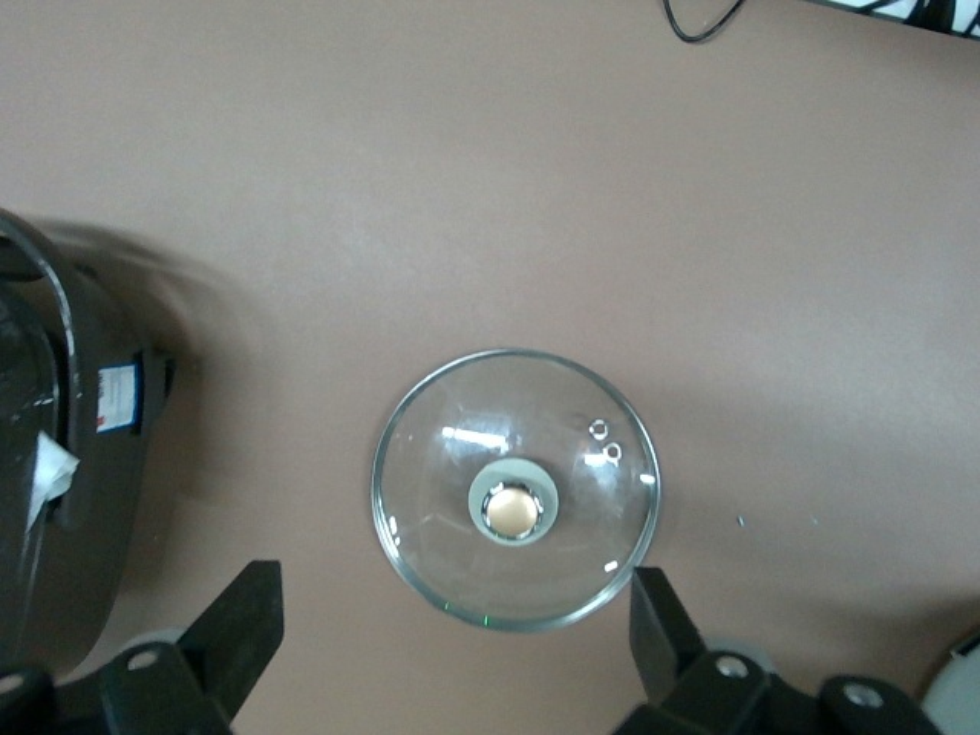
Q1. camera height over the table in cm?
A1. About 49.4 centimeters

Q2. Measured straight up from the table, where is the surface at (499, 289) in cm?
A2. About 0.0 centimeters

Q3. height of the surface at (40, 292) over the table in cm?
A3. About 11.9 centimeters

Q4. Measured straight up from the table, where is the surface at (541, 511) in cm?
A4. About 5.1 centimeters

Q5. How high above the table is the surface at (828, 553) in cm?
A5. About 0.0 centimeters

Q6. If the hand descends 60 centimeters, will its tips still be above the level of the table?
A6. No

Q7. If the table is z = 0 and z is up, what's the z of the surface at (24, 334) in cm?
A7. About 14.7 centimeters

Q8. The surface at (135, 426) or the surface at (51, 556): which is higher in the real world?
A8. The surface at (51, 556)

